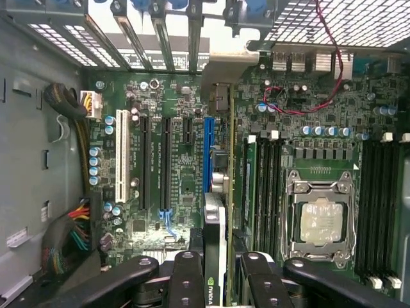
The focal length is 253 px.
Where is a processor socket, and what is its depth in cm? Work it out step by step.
Location: (318, 222)
Endpoints: (317, 261), (319, 181)
Span in pixels = √((319 - 317)² + (261 - 181)²) = 80 px
Physical span ≈ 8.2 cm
Distance = focal length · physical span / span in pixels = 253 · 8.2 / 80 = 25.9 cm
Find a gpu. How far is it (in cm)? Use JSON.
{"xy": [216, 224], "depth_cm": 12.6}
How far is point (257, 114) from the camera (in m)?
0.250
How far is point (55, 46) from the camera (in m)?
0.180
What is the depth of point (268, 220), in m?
0.255
